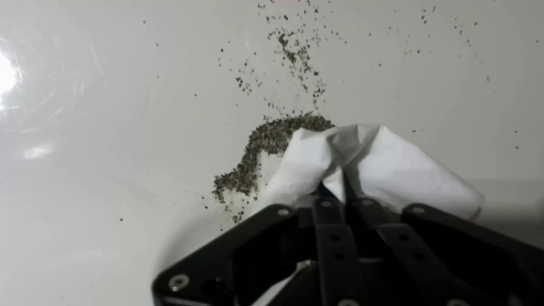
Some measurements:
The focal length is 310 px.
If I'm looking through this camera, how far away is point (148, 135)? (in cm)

15.9 cm

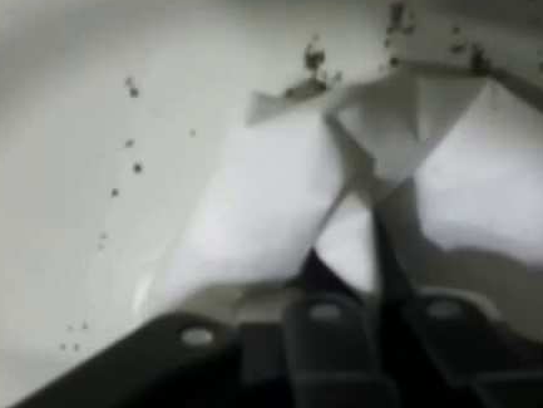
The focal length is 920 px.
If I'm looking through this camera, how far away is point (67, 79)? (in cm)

14.2 cm

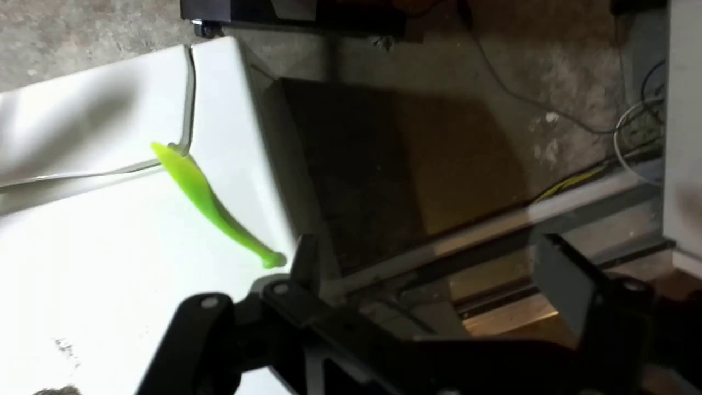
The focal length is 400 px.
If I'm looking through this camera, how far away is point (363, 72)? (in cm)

131.2 cm

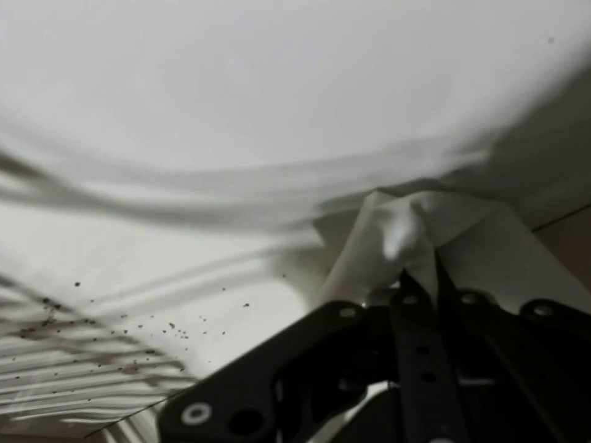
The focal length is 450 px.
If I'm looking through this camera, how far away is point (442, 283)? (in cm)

13.5 cm

